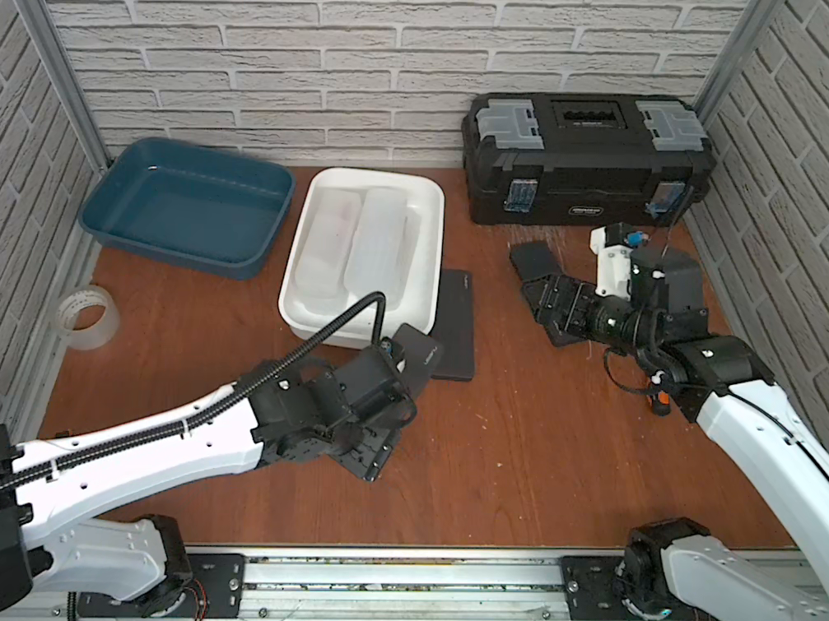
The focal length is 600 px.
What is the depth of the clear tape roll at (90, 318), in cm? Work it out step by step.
Opposite edges: (90, 284), (90, 351)
Real span ≈ 11.0 cm
Span in the image = 351 - 284 = 67 px
Depth = focal length * real span / span in the image = 600 * 11.0 / 67 = 98.5 cm
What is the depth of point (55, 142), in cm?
109.9
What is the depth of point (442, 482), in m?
0.85
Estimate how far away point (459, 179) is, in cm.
119.3
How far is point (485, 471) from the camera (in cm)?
85.6
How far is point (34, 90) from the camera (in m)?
1.02
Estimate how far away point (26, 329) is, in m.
1.01
